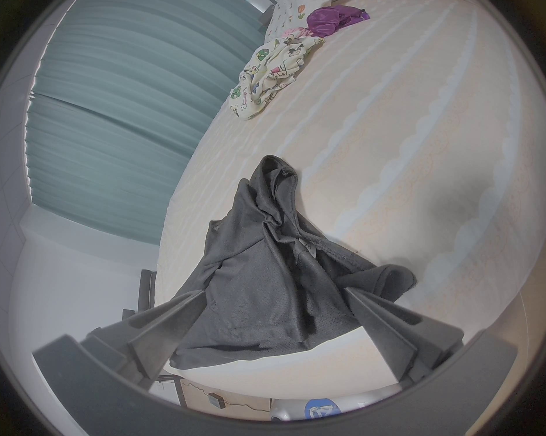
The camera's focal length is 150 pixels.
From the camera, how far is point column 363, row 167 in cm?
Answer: 12.3
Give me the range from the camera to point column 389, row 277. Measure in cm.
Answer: 7.5
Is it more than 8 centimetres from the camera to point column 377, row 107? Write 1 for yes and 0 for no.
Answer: 1
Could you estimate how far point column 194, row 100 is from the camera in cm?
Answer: 107.8
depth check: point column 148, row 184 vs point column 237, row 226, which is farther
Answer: point column 148, row 184
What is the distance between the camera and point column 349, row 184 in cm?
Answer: 13.0
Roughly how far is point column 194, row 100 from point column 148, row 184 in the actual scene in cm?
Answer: 107.4
